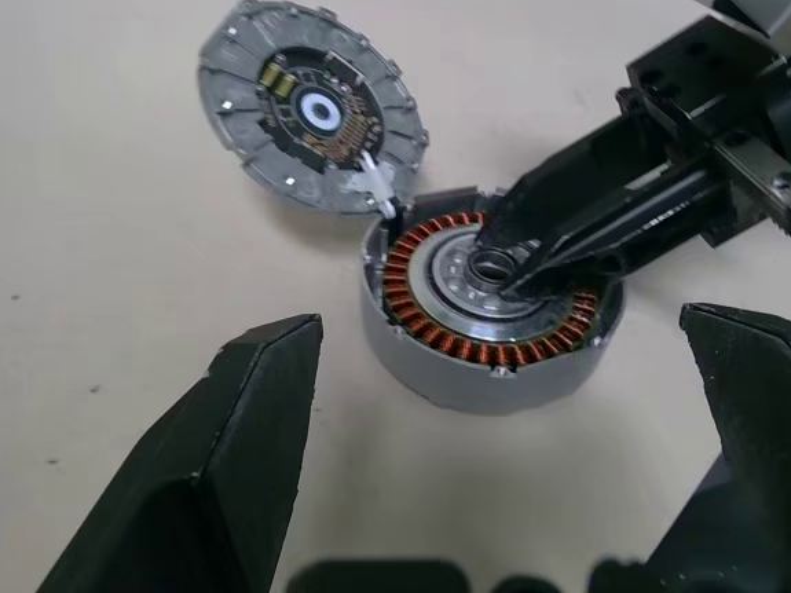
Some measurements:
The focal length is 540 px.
Query: Grasp planning: width of the lid near <317, 112>? Tell me briefly.
Result: The span of the lid near <317, 112> from edge to edge is 8.5 centimeters.
Query: Along the viewing direction, how far away is the lid near <317, 112>? Tell me briefly.
Result: Seen from the camera, the lid near <317, 112> lies at a depth of 20.1 centimeters.
